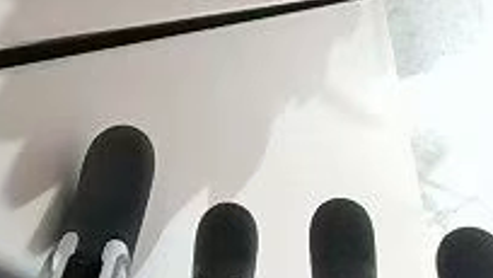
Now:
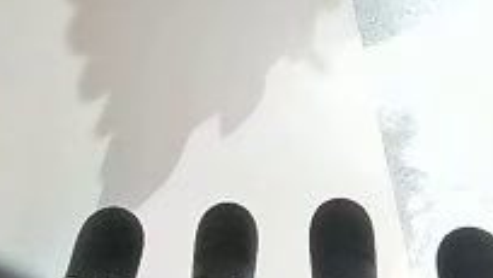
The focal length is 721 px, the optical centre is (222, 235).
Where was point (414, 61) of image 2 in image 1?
[447, 101]
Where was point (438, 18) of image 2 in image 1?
[472, 59]
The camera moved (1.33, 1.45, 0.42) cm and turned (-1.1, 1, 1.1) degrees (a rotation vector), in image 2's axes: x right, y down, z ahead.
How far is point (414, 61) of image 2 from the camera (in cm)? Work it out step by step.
Match in image 1: (447, 101)
Lens distortion: small
Corrected for the turn = (447, 101) rotated by (1.1, -1, -1.1) degrees = (431, 83)
Parallax in y = 83 - 61 = 22 px
Pixels from centre = 83 - 235 = -152 px
Depth = (focal length * move down - pixels from centre * move ahead) / parallax = (721 * 1.45 - (-152) * 0.42) / 22 = (1045.45 - (-63.84)) / 22 = 1109.29 / 22 = 50.4 cm
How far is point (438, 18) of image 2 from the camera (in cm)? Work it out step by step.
Match in image 1: (472, 59)
Lens distortion: small
Corrected for the turn = (472, 59) rotated by (1.1, -1, -1.1) degrees = (456, 41)
Parallax in y = 41 - 18 = 23 px
Pixels from centre = 41 - 235 = -194 px
Depth = (focal length * move down - pixels from centre * move ahead) / parallax = (721 * 1.45 - (-194) * 0.42) / 23 = (1045.45 - (-81.48)) / 23 = 1126.93 / 23 = 49.0 cm
